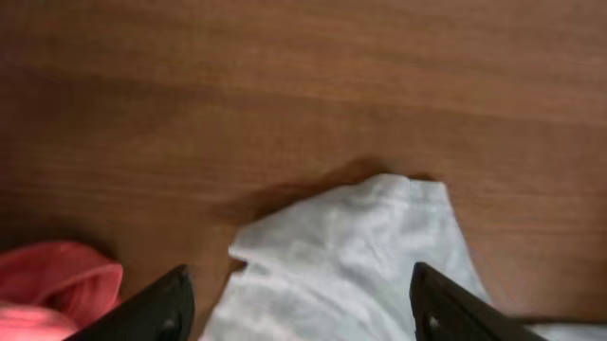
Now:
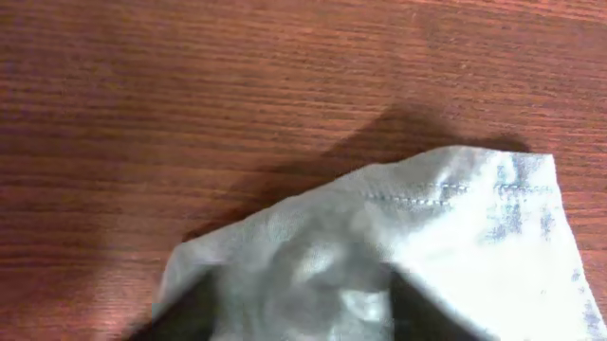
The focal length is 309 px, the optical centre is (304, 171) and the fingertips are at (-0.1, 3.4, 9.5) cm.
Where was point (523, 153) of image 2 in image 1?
[426, 181]
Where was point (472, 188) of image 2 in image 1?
[397, 201]
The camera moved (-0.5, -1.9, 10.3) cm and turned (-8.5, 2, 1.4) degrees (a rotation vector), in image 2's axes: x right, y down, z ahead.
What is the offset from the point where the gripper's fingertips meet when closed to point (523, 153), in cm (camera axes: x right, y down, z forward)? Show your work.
Same point in image 1: (426, 181)
Lens distortion: small
With the camera's turn undone = (426, 181) rotated by (8.5, -2, -1.4) degrees = (414, 132)
Parallax in x = 414 - 523 = -109 px
Pixels from centre = 414 - 304 = 110 px
Depth = (focal length · move right - pixels from centre · move ahead) / parallax = (309 · (-0.5) - 110 · 10.3) / (-109) = (-154.5 - 1133) / (-109) = -1287.5 / (-109) = 11.8 cm
Right of the camera = (x - centre x) · depth / focal length = (523 - 304) · 11.8 / 309 = 8.4 cm
Down from the camera = (y - centre y) · depth / focal length = (153 - 171) · 11.8 / 309 = -0.7 cm
Offset = (right, down, depth) - fingertips = (8.4, -0.7, 11.8) - (-0.1, 3.4, 9.5) = (8.5, -4.1, 2.3) cm
If I closed now, would that point be between the fingertips? no
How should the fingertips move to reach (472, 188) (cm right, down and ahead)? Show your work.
Same point in image 1: (397, 201)
Lens distortion: small
With the camera's turn undone = (397, 201) rotated by (8.5, -2, -1.4) degrees = (385, 153)
Parallax in x = 385 - 472 = -87 px
Pixels from centre = 385 - 304 = 81 px
Depth = (focal length · move right - pixels from centre · move ahead) / parallax = (309 · (-0.5) - 81 · 10.3) / (-87) = (-154.5 - 834.3) / (-87) = -988.8 / (-87) = 11.4 cm
Right of the camera = (x - centre x) · depth / focal length = (472 - 304) · 11.4 / 309 = 6.2 cm
Down from the camera = (y - centre y) · depth / focal length = (188 - 171) · 11.4 / 309 = 0.6 cm
Offset = (right, down, depth) - fingertips = (6.2, 0.6, 11.4) - (-0.1, 3.4, 9.5) = (6.3, -2.8, 1.9) cm
If I closed now, would that point be between the fingertips? no
